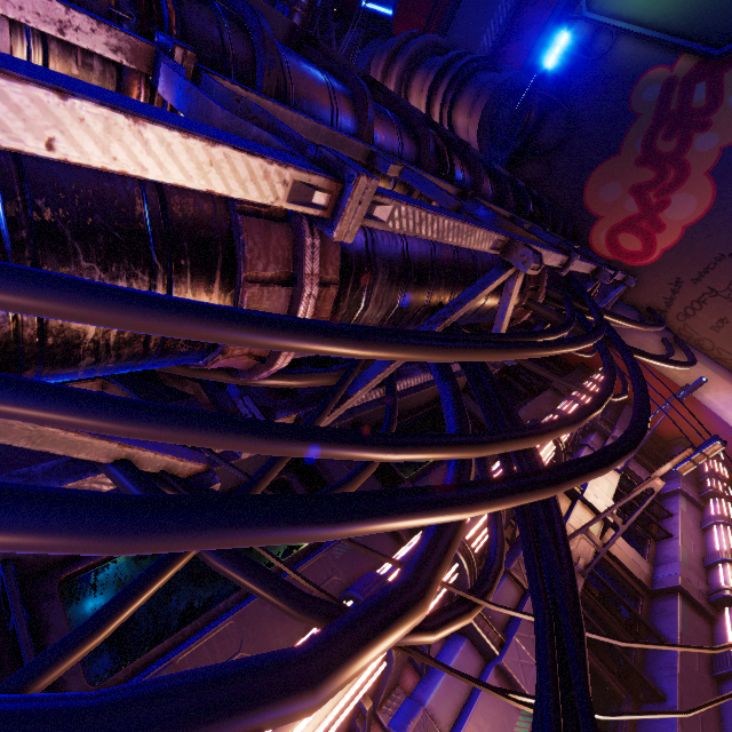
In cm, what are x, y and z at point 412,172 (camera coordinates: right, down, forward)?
(55, -229, 432)

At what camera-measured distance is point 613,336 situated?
5602 mm

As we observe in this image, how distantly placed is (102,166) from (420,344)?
1365 mm

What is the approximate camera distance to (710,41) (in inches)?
444

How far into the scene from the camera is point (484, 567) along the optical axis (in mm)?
2385

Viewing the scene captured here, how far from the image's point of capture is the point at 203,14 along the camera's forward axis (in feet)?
10.9

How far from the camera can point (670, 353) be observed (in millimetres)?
9711

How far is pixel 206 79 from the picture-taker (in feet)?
9.23

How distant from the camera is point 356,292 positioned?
285 centimetres

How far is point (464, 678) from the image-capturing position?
1996 millimetres

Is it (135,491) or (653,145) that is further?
(653,145)

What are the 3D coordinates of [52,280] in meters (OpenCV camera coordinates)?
(-0.86, -0.23, 1.00)

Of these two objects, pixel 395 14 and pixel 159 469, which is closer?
pixel 159 469

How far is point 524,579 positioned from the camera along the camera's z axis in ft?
20.2

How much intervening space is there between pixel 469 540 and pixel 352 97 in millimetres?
6357

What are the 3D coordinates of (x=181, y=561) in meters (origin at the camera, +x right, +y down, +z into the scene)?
(-0.77, 0.81, 1.52)

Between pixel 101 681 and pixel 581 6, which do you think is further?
pixel 581 6

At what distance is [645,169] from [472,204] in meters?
11.5

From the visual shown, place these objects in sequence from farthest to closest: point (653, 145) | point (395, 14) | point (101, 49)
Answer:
point (395, 14) → point (653, 145) → point (101, 49)

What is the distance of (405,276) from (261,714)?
2.91 metres

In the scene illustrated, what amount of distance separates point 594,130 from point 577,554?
15.1m

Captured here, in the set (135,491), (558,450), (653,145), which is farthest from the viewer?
(653,145)

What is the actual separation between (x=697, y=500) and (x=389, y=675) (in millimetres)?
12024
